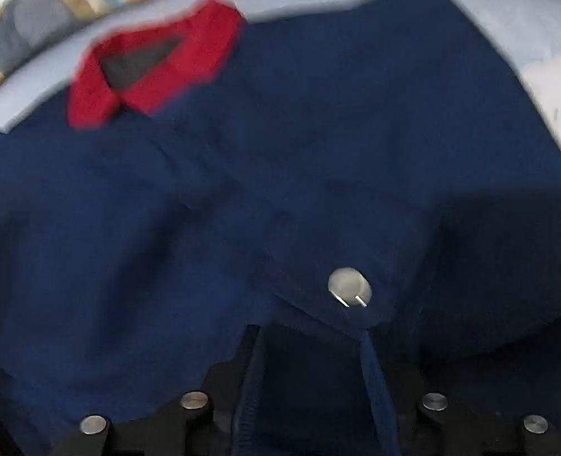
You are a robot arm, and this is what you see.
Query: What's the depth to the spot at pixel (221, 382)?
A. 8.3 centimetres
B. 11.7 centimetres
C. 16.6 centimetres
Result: A. 8.3 centimetres
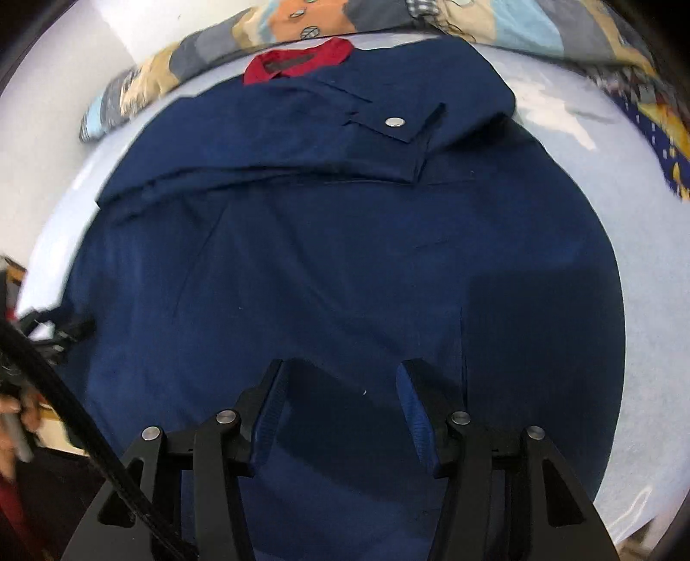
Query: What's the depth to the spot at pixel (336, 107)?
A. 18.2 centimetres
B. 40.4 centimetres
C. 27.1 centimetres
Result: A. 18.2 centimetres
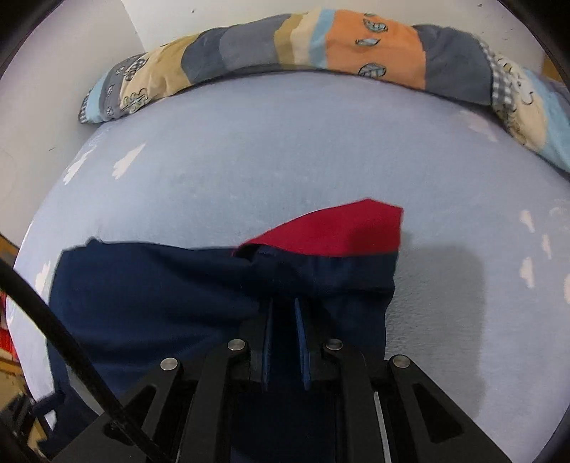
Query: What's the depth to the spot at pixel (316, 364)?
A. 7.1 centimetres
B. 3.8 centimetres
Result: A. 7.1 centimetres
